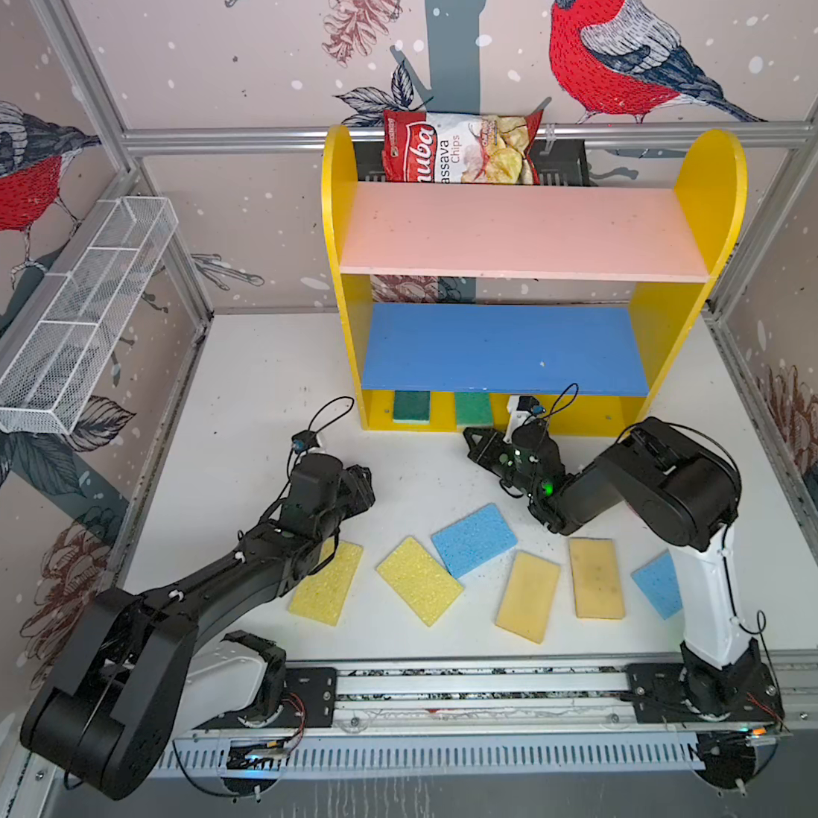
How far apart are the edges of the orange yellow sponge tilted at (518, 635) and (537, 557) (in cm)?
11.6
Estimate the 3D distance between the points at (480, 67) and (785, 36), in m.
0.478
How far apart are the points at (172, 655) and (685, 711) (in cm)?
67.0
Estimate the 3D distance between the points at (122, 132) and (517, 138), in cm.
66.9
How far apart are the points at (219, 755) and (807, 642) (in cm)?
84.4
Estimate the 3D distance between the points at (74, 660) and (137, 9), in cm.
84.6
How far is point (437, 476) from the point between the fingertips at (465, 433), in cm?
9.4
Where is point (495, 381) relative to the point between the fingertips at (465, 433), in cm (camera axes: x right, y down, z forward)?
4.7, -10.2, -8.7
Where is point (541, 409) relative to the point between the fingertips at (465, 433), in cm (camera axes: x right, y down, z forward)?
12.7, -5.3, -7.7
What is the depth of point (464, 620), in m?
0.815
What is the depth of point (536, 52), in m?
0.874
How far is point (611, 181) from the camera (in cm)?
104.5
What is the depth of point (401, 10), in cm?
82.9
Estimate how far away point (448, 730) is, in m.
0.728
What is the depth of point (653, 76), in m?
0.899
